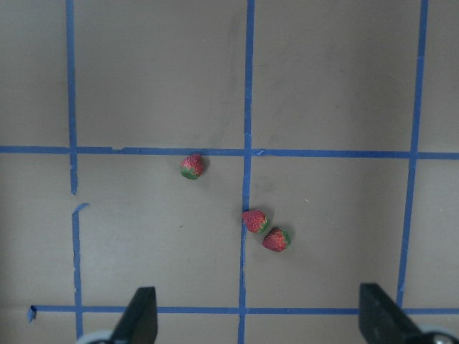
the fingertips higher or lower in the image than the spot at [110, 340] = higher
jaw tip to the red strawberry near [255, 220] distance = 12 inches
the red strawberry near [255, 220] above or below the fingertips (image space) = above
